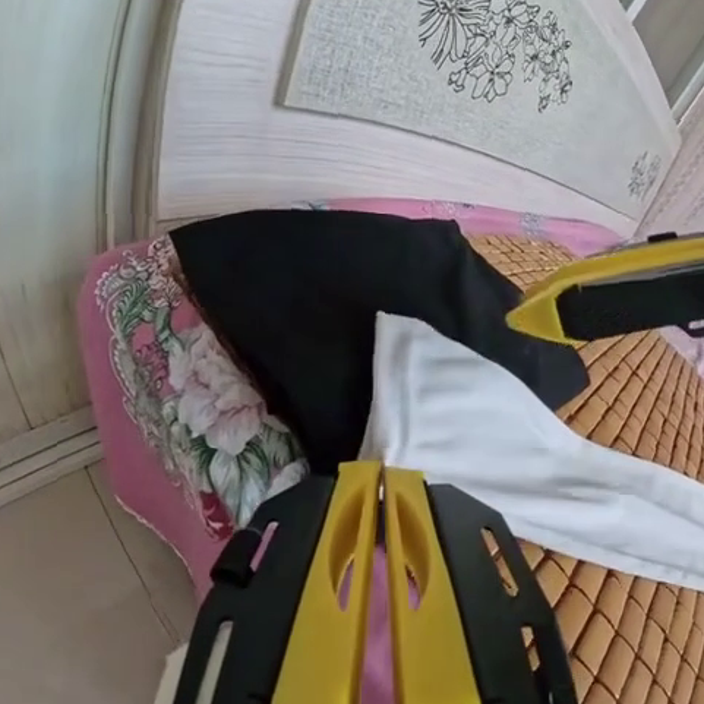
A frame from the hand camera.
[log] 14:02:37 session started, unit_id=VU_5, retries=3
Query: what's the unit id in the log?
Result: VU_5
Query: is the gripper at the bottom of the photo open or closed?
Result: it looks closed, with its two yellow fingers together.
Query: Find the depth of the black garment at <328, 318>. [mm] Digits only.
Result: 317
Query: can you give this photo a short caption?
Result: black and white fabric on a bed, with yellow grippers
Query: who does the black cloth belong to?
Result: can't tell from the photo
